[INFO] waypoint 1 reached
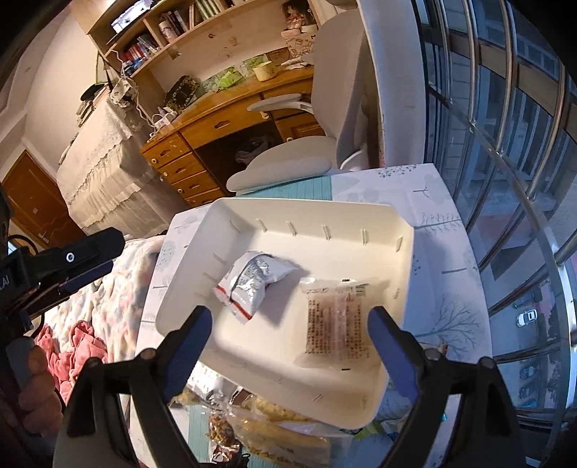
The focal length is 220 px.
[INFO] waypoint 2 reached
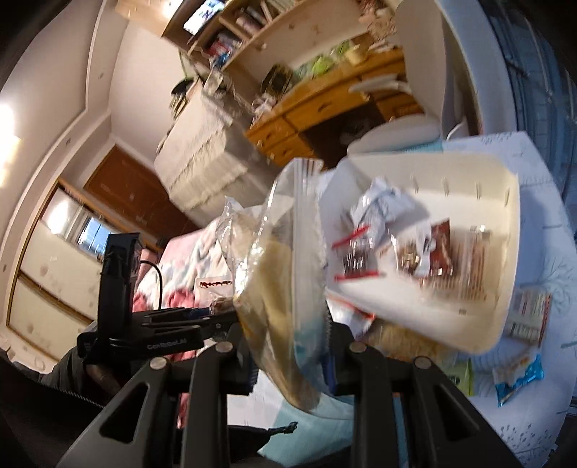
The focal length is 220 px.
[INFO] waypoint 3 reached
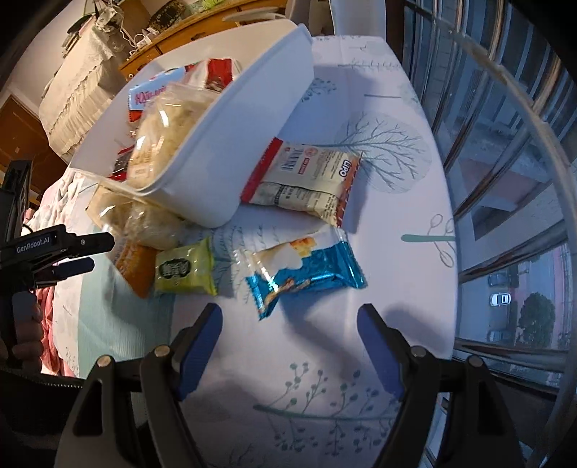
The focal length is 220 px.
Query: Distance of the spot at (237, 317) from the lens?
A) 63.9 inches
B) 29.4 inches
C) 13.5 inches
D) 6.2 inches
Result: D)
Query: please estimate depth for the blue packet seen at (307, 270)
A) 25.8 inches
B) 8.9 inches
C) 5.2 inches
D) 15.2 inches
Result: C)
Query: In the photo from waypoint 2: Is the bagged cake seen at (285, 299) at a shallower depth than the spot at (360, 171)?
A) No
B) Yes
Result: B)
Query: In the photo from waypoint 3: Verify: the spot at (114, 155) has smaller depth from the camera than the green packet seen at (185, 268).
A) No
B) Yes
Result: A)
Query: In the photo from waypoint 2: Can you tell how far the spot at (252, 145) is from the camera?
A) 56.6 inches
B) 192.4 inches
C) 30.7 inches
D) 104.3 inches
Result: A)
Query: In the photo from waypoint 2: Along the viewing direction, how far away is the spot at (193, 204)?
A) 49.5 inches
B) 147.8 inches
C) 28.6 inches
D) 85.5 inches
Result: D)
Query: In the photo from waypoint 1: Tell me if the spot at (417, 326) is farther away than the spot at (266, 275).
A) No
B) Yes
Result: A)
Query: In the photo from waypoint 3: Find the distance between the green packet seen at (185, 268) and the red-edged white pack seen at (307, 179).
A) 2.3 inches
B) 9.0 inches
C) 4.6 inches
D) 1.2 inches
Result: C)
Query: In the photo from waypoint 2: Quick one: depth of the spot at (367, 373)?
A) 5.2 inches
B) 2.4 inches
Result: B)
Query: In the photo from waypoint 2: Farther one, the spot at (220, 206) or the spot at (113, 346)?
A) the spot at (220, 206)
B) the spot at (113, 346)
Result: A)
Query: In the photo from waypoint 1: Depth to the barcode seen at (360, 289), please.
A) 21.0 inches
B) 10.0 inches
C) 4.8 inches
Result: B)
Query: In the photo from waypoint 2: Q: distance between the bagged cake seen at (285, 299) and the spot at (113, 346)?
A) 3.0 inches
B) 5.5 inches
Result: B)
